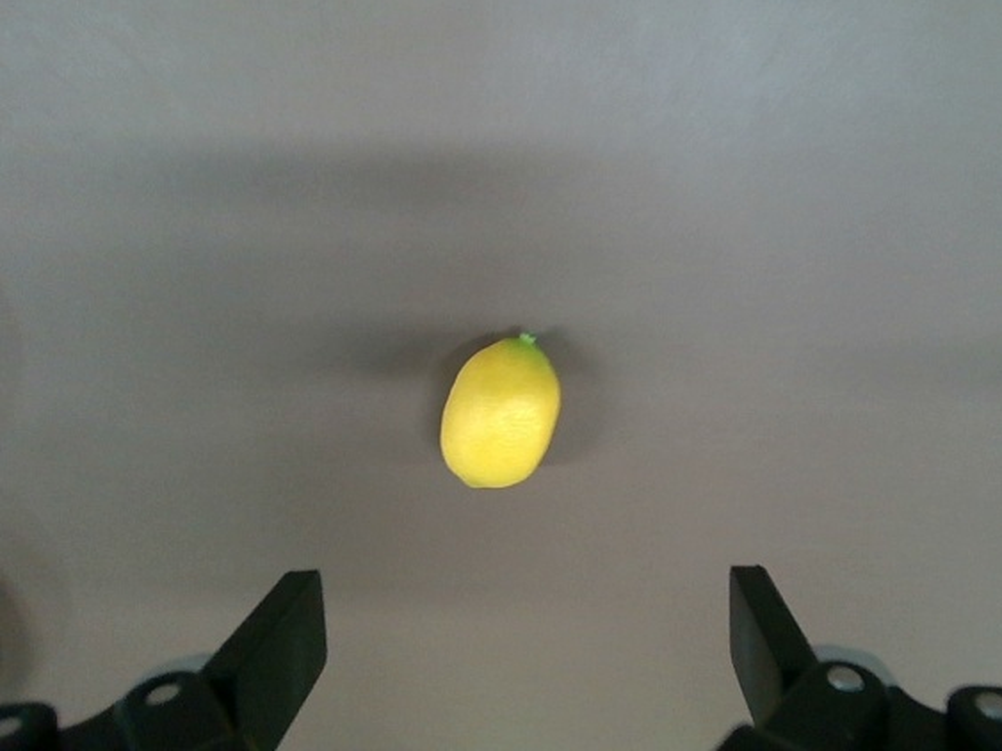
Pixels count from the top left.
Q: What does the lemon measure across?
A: 59 millimetres
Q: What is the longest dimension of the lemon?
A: 87 millimetres
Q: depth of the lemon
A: 363 millimetres
